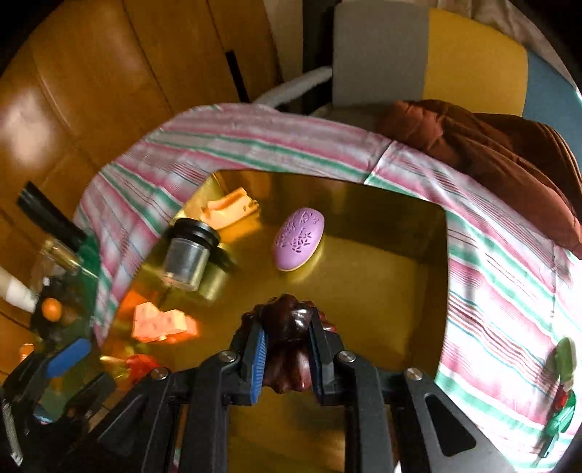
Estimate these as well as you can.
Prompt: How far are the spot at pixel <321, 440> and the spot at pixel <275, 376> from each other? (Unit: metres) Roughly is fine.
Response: 0.11

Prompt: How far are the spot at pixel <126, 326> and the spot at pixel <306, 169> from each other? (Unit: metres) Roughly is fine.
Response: 0.31

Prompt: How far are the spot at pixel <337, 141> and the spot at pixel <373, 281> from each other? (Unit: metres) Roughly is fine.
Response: 0.25

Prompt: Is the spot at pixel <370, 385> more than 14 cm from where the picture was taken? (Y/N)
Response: N

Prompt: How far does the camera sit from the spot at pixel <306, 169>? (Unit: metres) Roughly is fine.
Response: 0.31

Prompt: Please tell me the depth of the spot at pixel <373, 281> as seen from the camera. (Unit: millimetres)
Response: 206

